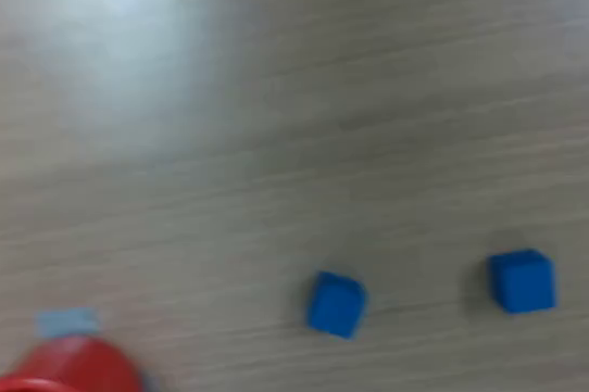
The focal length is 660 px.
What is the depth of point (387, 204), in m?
0.368
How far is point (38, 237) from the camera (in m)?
0.383
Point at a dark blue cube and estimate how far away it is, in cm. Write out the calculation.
Position in the image: (523, 288)
Edge pixels: (520, 251), (525, 312)
Apparent size = sqrt((525 - 520)^2 + (312 - 251)^2) = 61 px
Physical size ≈ 3.3 cm
Depth = focal length * physical size / apparent size = 660 * 3.3 / 61 = 35.7 cm
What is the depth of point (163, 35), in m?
0.361
